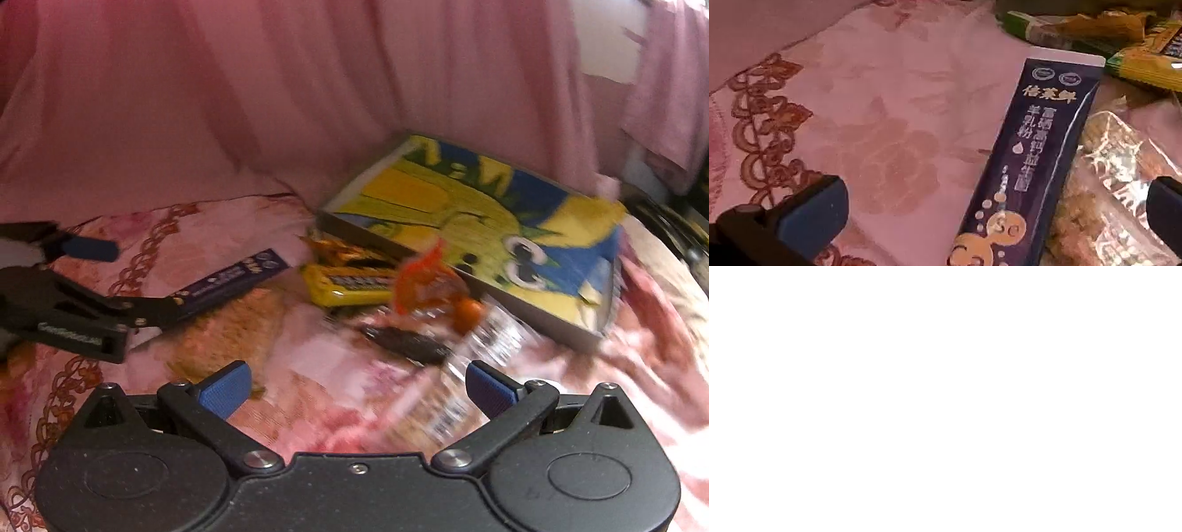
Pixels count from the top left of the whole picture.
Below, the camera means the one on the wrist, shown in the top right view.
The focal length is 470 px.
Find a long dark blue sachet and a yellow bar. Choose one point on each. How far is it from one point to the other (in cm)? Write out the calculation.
Long dark blue sachet: at (1034, 159), depth ≈ 21.1 cm
Yellow bar: at (1169, 51), depth ≈ 26.4 cm
Gap across the image ≈ 9.8 cm
Depth gap = 26.4 − 21.1 = 5.3 cm
Straight-line distance = √(gap across the image² + depth gap²) = √(9.8² + 5.3²) = 11.1 cm
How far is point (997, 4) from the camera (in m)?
0.367
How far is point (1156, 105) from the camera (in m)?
0.263
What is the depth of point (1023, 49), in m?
0.321
